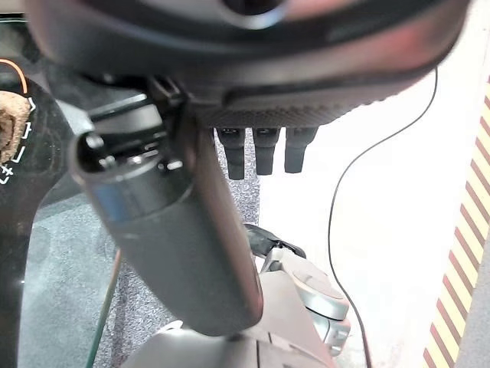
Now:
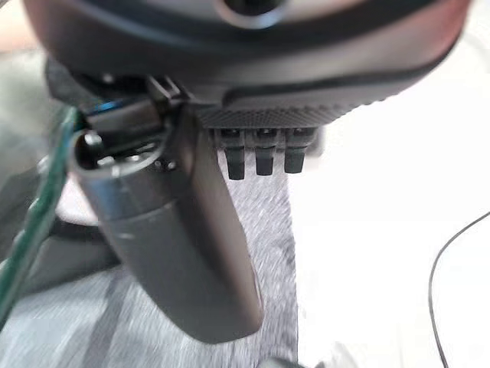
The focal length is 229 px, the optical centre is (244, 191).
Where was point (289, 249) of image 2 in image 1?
hidden
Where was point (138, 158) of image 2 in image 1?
on the gripper
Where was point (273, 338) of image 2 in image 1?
[246, 222]
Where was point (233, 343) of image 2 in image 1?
hidden
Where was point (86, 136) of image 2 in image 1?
on the gripper
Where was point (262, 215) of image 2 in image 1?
hidden
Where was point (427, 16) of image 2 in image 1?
on the gripper
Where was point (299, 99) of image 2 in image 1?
on the gripper
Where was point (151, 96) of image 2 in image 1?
on the gripper
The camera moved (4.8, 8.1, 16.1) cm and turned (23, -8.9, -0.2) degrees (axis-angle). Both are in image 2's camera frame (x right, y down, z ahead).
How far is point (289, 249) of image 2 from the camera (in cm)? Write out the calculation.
In image 1: hidden, so can't triangulate
Depth by eye ≈ 43.6 cm
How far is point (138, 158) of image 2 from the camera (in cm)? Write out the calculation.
In image 1: it moves with the camera, so can't triangulate
Depth by eye ≈ 4.9 cm
